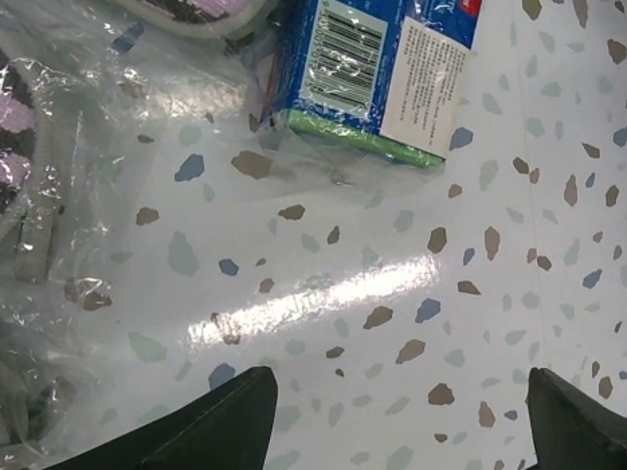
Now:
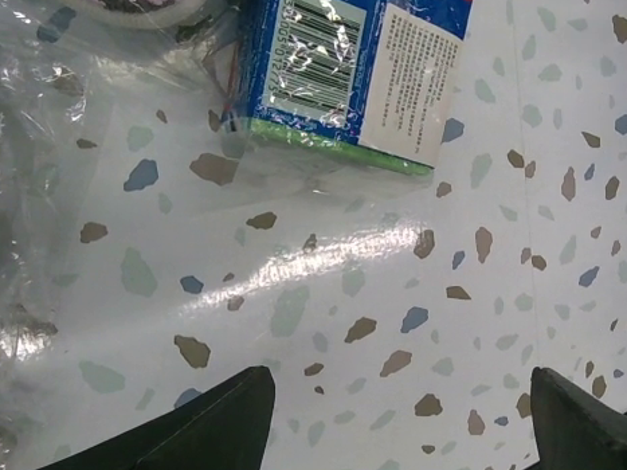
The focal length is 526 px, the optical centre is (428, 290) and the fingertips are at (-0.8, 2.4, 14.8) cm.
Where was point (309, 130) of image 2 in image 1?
[338, 121]
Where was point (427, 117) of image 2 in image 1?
[439, 114]
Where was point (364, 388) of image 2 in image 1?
[381, 374]
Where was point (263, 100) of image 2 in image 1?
[300, 94]
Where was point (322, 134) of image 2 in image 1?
[349, 125]
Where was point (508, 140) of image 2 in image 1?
[513, 148]
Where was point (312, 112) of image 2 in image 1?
[341, 105]
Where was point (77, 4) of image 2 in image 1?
[152, 17]
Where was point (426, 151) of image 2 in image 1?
[438, 143]
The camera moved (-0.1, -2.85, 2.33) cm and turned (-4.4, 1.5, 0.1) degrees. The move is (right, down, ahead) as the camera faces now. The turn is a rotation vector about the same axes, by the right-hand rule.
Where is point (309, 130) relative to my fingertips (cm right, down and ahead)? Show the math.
Same point in image 1: (338, 121)
Lens distortion: small
Corrected for the turn = (338, 121) rotated by (4.4, -1.5, -0.1) degrees = (321, 74)
Disparity in y = 74 - 130 = -56 px
Pixels from centre = 74 - 290 = -216 px
Depth = (focal length × move down - pixels from centre × move ahead) / disparity = (526 × (-2.85) - (-216) × 2.33) / (-56) = (-1499.1 - (-503.28)) / (-56) = -995.82 / (-56) = 17.8 cm
Right of the camera = (x - centre x) × depth / focal length = (309 - 428) × 17.8 / 526 = -4.0 cm
Down from the camera = (y - centre y) × depth / focal length = (130 - 290) × 17.8 / 526 = -5.4 cm
From the fingertips = (right, down, depth) - fingertips = (-4.0, -5.4, 17.8) - (-0.8, 2.4, 14.8) = (-3.2, -7.8, 3.0) cm
Between the fingers? no
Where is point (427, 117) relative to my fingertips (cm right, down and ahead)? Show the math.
Same point in image 1: (439, 114)
Lens distortion: small
Corrected for the turn = (439, 114) rotated by (4.4, -1.5, -0.1) degrees = (425, 68)
Disparity in y = 68 - 117 = -49 px
Pixels from centre = 68 - 290 = -222 px
Depth = (focal length × move down - pixels from centre × move ahead) / disparity = (526 × (-2.85) - (-222) × 2.33) / (-49) = (-1499.1 - (-517.26)) / (-49) = -981.84 / (-49) = 20.0 cm
Right of the camera = (x - centre x) × depth / focal length = (427 - 428) × 20.0 / 526 = 0.0 cm
Down from the camera = (y - centre y) × depth / focal length = (117 - 290) × 20.0 / 526 = -6.6 cm
From the fingertips = (right, down, depth) - fingertips = (0.0, -6.6, 20.0) - (-0.8, 2.4, 14.8) = (0.8, -9.0, 5.2) cm
Between the fingers? no
